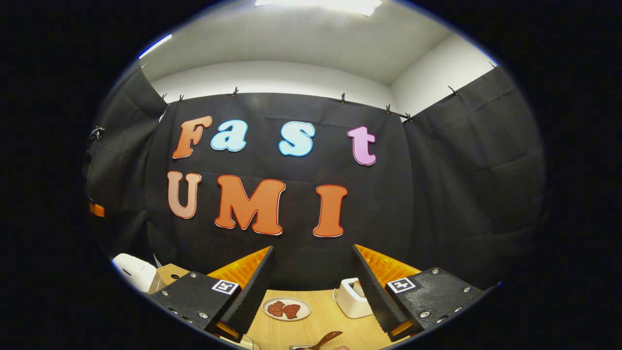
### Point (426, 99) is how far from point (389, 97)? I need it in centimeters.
About 77.8 centimetres

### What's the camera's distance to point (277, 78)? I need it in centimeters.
About 153.8 centimetres

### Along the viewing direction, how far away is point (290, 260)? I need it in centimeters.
About 66.6 centimetres

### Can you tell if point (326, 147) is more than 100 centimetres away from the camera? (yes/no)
No

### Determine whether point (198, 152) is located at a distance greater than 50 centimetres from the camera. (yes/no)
Yes

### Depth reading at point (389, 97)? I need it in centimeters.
About 185.6 centimetres

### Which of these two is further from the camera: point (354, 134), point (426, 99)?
Point (426, 99)

